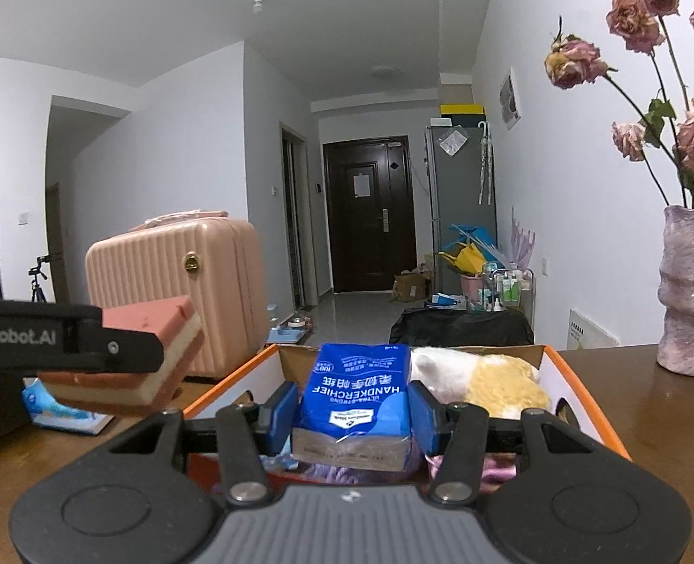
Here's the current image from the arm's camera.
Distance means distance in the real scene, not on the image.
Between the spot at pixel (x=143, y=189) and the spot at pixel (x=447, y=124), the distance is 2.8 metres.
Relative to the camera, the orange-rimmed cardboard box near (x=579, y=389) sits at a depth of 0.2 metres.
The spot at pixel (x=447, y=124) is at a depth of 2.7 metres.
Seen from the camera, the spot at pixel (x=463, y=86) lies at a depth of 3.1 metres.
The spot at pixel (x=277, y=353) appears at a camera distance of 0.4 metres.
